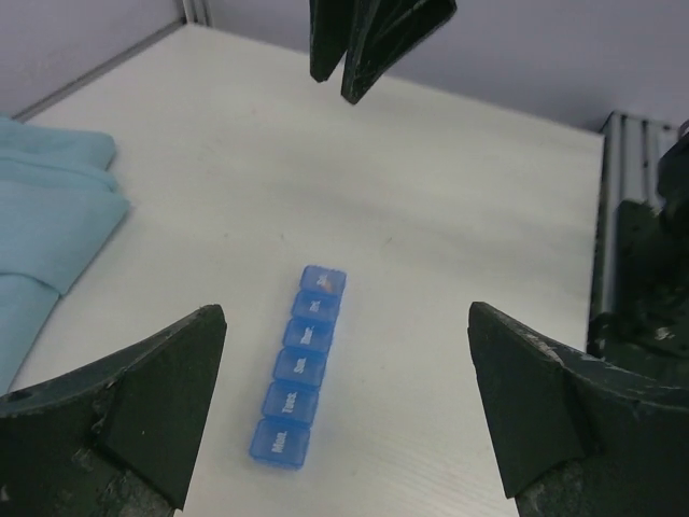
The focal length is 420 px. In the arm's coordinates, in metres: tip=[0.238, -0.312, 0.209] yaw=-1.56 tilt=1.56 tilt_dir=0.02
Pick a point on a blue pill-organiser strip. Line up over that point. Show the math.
Blue pill-organiser strip: at (281, 436)
Spot straight below the gripper: (340, 458)
Error right in the picture ≈ -0.042 m
Error up in the picture ≈ 0.008 m
Picture right, in the arm's axes = (cos(yaw), sin(yaw)) = (cos(-1.56), sin(-1.56)) = (0.011, -1.000)
Picture up, in the arm's axes = (-sin(yaw), cos(yaw)) = (1.000, 0.011)
Move = error right × picture right + error up × picture up = -0.042 × (0.011, -1.000) + 0.008 × (1.000, 0.011) = (0.008, 0.042) m
Goal = tip + move = (0.238, -0.312) + (0.008, 0.042) = (0.246, -0.270) m
Length of the move = √(0.008² + 0.042²) = 0.043 m
Lined up before moving (within 0.02 m)? 0.043 ≥ 0.02, so no
